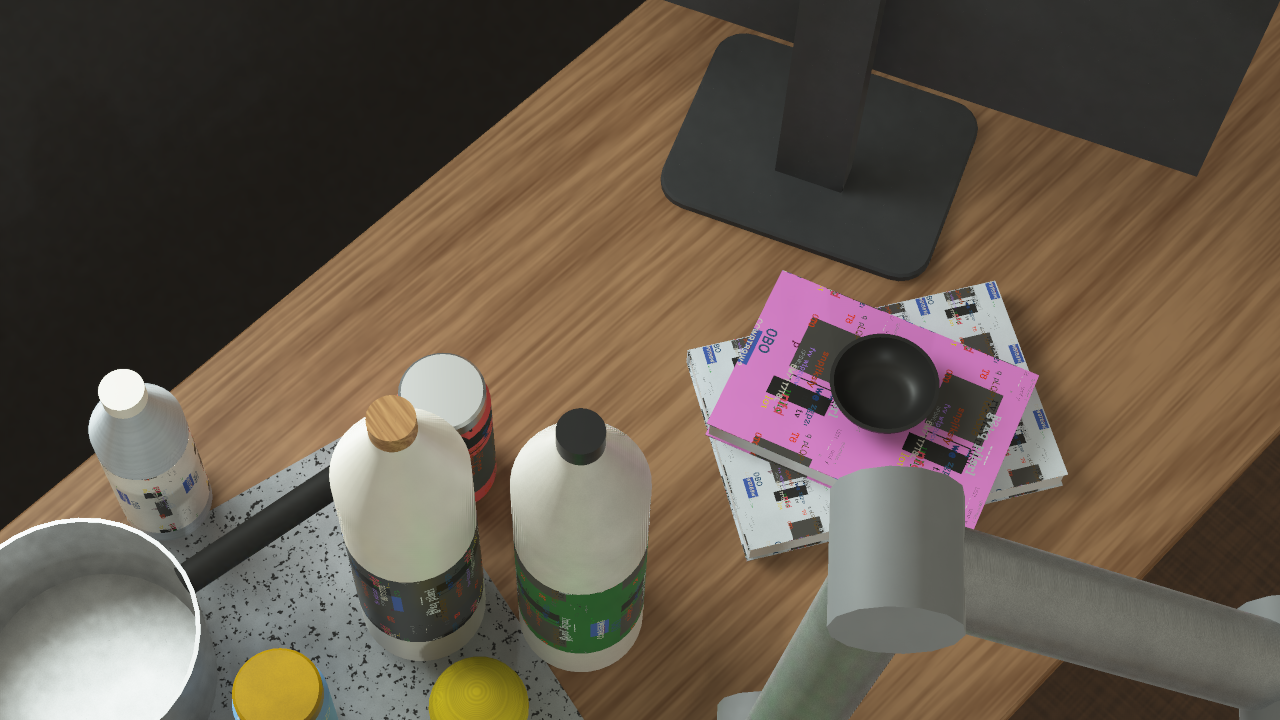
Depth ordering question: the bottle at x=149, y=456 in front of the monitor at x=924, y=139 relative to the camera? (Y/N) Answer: Y.
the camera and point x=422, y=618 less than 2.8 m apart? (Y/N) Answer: Y.
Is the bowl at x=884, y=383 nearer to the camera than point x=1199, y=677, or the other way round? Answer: Point x=1199, y=677.
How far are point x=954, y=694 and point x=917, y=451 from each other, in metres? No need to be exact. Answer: Approximately 0.2 m.
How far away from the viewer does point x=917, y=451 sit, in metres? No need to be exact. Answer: Estimated at 1.6 m.
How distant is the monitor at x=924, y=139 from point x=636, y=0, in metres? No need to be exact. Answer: Roughly 0.6 m in a straight line.
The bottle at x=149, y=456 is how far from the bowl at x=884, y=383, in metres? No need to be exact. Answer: About 0.5 m apart.
